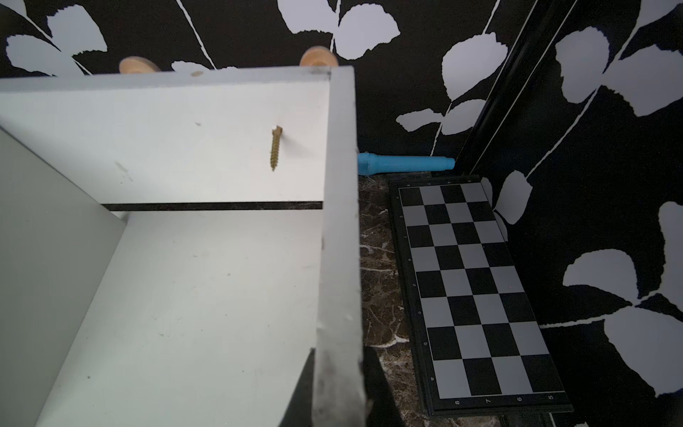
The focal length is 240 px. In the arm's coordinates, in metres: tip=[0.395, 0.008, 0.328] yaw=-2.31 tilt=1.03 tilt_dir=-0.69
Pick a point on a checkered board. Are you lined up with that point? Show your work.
Checkered board: at (485, 368)
Going straight down, the gripper lands at: (350, 357)
Gap right in the image ≈ 0.170 m
Gap up in the image ≈ 0.007 m, after correcting for the viewing angle (in raw pixels, the point is below the landing spot)
Image right, in the arm's axes = (cos(yaw), sin(yaw)) = (cos(-2.31), sin(-2.31)) = (-0.674, -0.739)
Image up, in the arm's axes = (-sin(yaw), cos(yaw)) = (0.739, -0.674)
Move = gap right × image right + gap up × image up = 0.170 × (-0.674, -0.739) + 0.007 × (0.739, -0.674) = (-0.109, -0.130) m
New position = tip + move = (0.395, 0.008) + (-0.109, -0.130) = (0.286, -0.122) m
Distance to move = √((-0.109)² + (-0.130)²) = 0.170 m
Lined up (within 0.02 m)? 0.170 ≥ 0.02, so no
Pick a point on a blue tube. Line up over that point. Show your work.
Blue tube: at (373, 163)
Going straight down, the gripper lands at: (350, 357)
Gap right in the image ≈ 0.046 m
Gap up in the image ≈ 0.356 m
Image right, in the arm's axes = (cos(yaw), sin(yaw)) = (cos(-2.31), sin(-2.31)) = (-0.674, -0.739)
Image up, in the arm's axes = (-sin(yaw), cos(yaw)) = (0.739, -0.674)
Move = gap right × image right + gap up × image up = 0.046 × (-0.674, -0.739) + 0.356 × (0.739, -0.674) = (0.232, -0.274) m
New position = tip + move = (0.395, 0.008) + (0.232, -0.274) = (0.627, -0.266) m
Distance to move = √(0.232² + (-0.274)²) = 0.359 m
Lined up already (within 0.02 m)? 0.359 ≥ 0.02, so no
